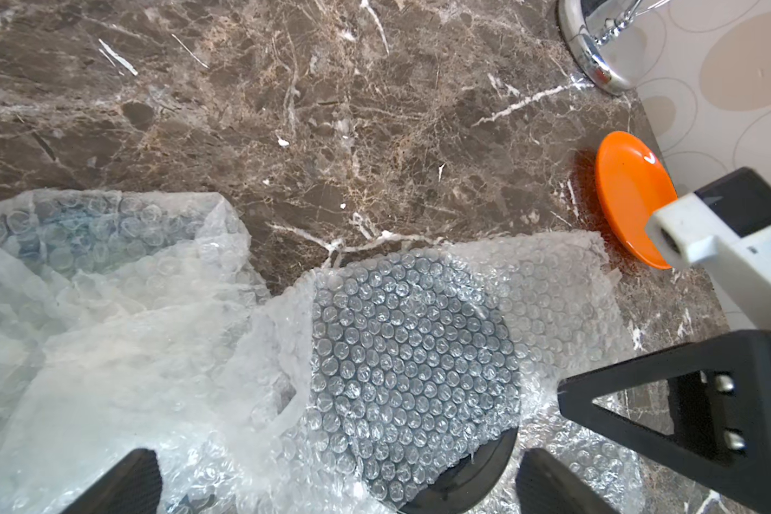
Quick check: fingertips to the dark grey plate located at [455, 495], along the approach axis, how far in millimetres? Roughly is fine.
70 mm
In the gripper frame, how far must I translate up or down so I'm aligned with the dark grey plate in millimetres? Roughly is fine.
121 mm down
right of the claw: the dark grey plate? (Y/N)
Y
